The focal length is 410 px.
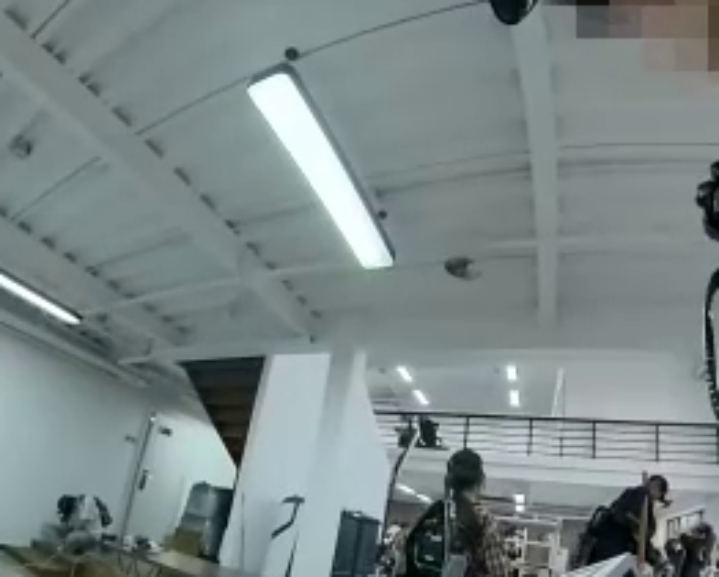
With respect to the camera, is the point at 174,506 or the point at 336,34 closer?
the point at 336,34

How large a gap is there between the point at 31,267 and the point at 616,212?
4.383m

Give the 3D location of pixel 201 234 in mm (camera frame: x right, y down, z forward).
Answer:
(-1013, -382, 2659)

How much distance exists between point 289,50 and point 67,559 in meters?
5.124

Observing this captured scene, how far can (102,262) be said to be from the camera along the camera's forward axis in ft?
11.332

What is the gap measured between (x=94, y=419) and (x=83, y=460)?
1.954ft

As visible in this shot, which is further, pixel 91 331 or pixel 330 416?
pixel 91 331

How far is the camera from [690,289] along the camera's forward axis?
2.611 meters

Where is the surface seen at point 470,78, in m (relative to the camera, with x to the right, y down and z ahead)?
(0.483, -0.927, 1.820)

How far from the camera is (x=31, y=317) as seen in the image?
417.2cm

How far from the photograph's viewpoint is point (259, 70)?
74.77 inches

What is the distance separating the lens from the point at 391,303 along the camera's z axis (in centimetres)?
350.9

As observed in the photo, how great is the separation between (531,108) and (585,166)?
62.1 centimetres

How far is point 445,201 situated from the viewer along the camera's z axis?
247.2 centimetres

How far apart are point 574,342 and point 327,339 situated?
79.34 inches

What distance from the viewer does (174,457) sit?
4.747 m

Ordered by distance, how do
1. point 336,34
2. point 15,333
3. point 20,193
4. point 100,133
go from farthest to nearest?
point 15,333 > point 20,193 > point 100,133 > point 336,34

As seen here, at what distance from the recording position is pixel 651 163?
1.938m

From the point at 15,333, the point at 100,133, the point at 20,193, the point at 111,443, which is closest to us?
the point at 100,133

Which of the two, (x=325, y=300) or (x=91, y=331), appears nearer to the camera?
(x=325, y=300)

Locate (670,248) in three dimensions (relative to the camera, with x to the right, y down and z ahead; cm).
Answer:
(191.5, -34.7, 237.2)

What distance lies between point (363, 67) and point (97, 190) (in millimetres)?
1994

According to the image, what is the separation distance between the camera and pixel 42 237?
316.8cm
